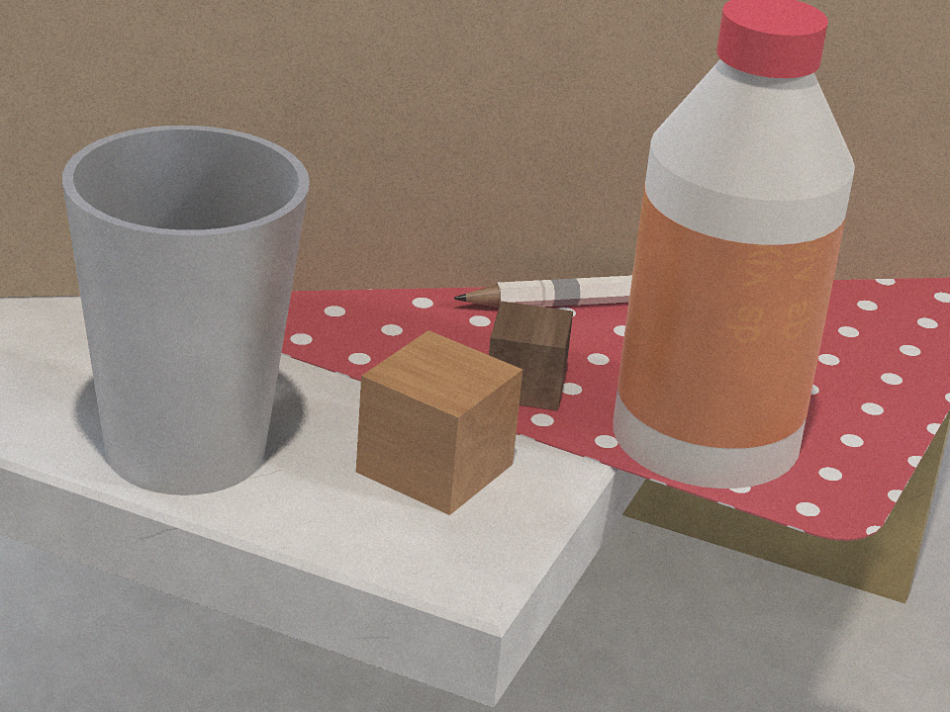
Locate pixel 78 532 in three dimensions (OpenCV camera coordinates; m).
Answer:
(-0.119, 0.053, 0.606)

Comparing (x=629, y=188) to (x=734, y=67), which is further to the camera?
(x=629, y=188)

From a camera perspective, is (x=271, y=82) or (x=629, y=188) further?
(x=629, y=188)

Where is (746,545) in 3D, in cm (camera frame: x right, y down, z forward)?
(23.9, 16.7, 177.1)

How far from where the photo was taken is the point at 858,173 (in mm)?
722

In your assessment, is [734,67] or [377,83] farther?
[377,83]

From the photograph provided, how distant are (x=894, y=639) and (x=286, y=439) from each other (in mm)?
1156

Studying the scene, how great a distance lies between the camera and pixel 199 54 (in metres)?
0.654

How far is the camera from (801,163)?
1.879ft

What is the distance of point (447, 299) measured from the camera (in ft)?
2.330

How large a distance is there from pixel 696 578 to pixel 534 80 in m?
1.110

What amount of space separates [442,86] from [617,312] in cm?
10.3

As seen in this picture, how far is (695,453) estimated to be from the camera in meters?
0.617

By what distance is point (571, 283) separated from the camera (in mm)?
709

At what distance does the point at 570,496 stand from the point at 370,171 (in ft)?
0.474

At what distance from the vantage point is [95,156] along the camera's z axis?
1.913 feet

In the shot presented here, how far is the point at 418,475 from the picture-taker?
1.973ft
